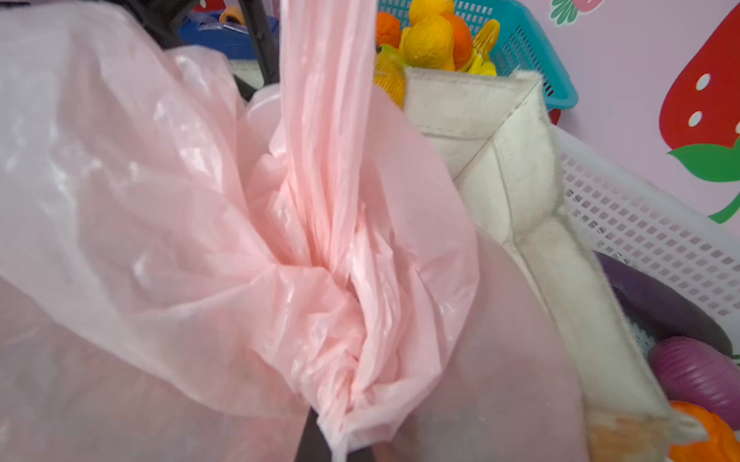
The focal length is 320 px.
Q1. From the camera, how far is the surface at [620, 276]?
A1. 37.3 centimeters

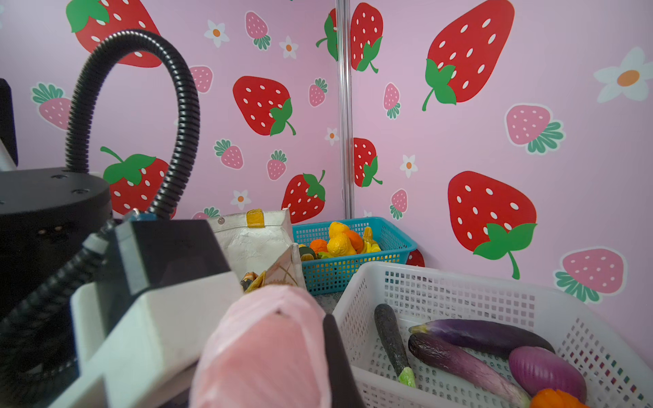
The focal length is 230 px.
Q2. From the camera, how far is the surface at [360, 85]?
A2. 79.5 centimeters

